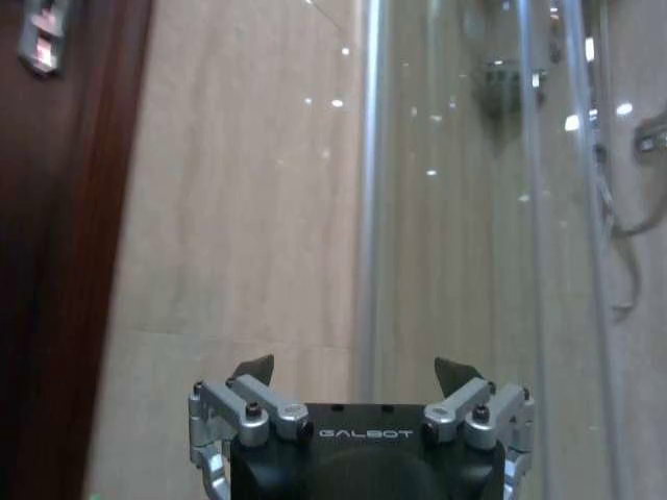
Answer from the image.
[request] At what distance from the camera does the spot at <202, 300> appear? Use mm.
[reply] 556 millimetres
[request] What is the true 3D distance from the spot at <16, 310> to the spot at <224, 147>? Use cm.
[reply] 34.7 centimetres
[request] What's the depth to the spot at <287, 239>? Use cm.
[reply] 68.5 centimetres
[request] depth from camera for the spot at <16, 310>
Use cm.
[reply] 46.6 centimetres
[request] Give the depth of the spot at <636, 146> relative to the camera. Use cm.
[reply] 116.5 centimetres
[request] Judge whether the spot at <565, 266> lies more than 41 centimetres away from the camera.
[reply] Yes
